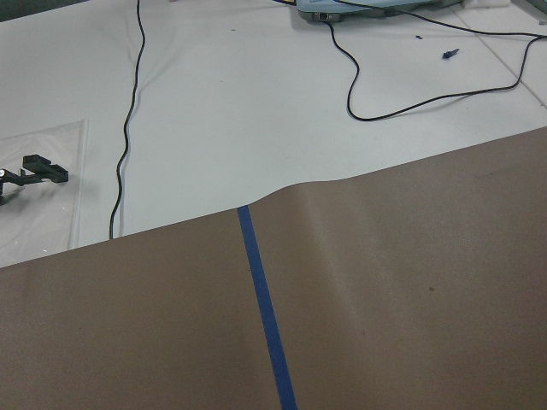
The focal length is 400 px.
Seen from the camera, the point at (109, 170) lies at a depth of 54.1 centimeters.
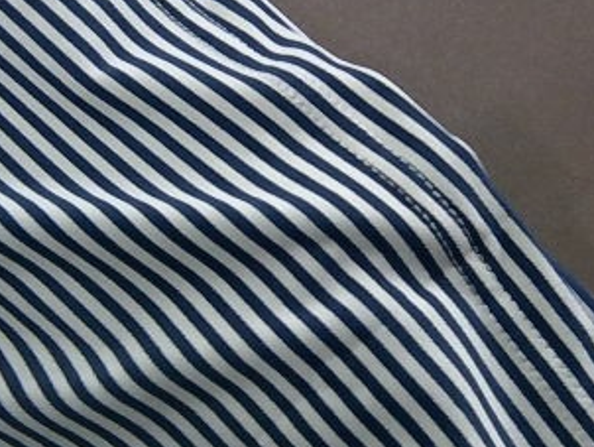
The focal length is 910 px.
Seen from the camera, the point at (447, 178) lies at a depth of 22.7 centimeters.
